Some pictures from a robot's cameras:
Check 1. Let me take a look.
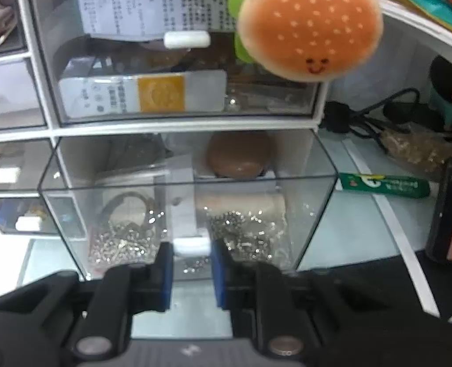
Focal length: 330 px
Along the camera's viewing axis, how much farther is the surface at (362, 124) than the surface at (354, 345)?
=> 0.246 m.
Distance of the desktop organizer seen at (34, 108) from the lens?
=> 0.148 m.
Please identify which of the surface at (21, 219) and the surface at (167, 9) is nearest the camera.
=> The surface at (167, 9).
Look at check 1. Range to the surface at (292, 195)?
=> 0.148 m.
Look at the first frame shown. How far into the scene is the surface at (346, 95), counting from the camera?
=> 0.348 m.
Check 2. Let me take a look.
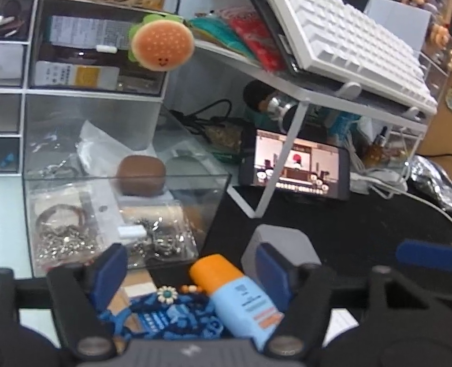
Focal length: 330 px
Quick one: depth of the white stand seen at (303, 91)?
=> 0.293 m.
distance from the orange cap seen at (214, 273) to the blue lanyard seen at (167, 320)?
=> 0.053 m.
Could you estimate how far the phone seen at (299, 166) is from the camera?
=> 0.425 m.
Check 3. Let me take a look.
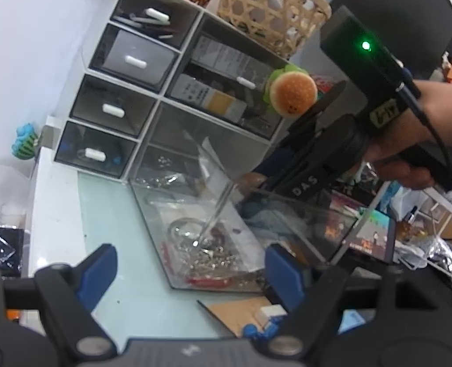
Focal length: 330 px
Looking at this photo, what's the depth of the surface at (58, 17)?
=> 0.331 m.
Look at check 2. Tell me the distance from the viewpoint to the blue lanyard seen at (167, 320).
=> 0.200 m.
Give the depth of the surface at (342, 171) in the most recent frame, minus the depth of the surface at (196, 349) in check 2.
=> 0.153 m.
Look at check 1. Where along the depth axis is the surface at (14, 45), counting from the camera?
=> 0.122 m.
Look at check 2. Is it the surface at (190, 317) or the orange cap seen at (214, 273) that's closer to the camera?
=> The surface at (190, 317).
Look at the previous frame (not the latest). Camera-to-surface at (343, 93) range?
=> 0.317 m.
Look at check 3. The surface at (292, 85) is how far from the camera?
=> 0.318 m.
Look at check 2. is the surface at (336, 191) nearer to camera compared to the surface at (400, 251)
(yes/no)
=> No.
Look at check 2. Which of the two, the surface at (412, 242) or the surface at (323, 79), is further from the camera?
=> The surface at (323, 79).
